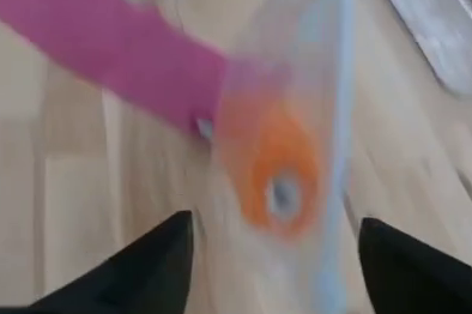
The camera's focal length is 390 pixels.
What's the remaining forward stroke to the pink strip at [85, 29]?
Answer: 271 mm more.
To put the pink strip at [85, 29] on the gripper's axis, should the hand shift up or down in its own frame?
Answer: Go up.
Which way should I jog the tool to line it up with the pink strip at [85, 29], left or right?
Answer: Left for the pink strip at [85, 29].
